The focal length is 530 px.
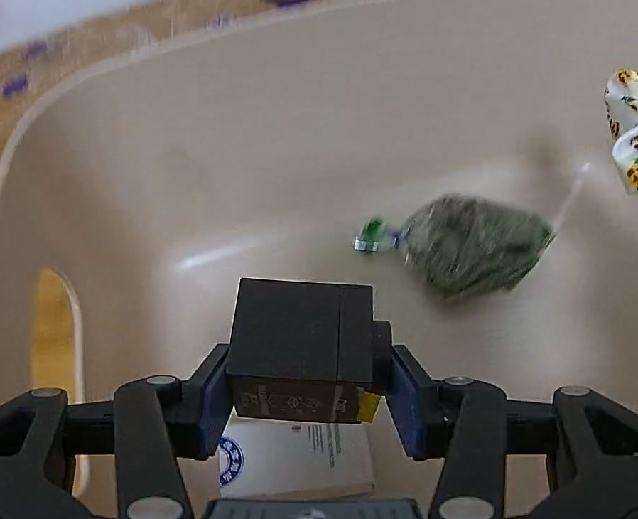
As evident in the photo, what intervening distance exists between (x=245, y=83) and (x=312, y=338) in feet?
0.404

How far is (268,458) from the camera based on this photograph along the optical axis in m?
0.200

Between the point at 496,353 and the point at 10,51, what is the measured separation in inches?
19.41

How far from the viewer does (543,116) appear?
0.848 feet

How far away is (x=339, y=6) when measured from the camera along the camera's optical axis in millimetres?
195

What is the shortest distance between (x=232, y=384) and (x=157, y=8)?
1.382ft

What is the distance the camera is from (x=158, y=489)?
6.7 cm

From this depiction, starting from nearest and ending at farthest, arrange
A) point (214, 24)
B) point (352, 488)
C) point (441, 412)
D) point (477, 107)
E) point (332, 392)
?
1. point (441, 412)
2. point (332, 392)
3. point (352, 488)
4. point (477, 107)
5. point (214, 24)

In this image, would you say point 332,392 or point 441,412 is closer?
point 441,412

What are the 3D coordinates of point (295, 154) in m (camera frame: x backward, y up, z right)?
(-0.251, 0.050, -0.011)

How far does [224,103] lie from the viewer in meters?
0.218

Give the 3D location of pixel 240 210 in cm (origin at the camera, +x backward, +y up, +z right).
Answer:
(-26.8, 2.5, -4.0)

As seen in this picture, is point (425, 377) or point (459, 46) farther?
point (459, 46)

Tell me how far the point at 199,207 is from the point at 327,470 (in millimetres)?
140

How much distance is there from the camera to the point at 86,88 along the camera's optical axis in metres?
0.185

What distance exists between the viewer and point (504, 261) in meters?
0.237

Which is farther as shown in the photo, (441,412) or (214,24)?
(214,24)

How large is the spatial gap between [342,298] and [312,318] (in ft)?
0.035

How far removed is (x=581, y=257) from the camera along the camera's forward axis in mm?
252

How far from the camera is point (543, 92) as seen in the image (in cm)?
24.6

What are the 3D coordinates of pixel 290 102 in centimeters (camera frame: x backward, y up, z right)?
(-22.6, 6.9, -1.3)

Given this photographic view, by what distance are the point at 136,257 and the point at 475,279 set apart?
16.2cm

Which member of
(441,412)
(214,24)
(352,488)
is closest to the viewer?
(441,412)
